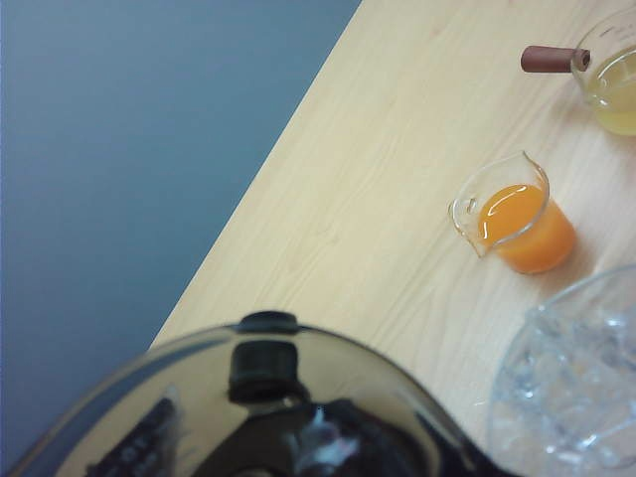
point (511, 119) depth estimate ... 0.376 meters.
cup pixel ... (540, 237)
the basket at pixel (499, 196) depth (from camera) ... No basket visible.
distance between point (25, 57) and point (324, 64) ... 0.368 meters.
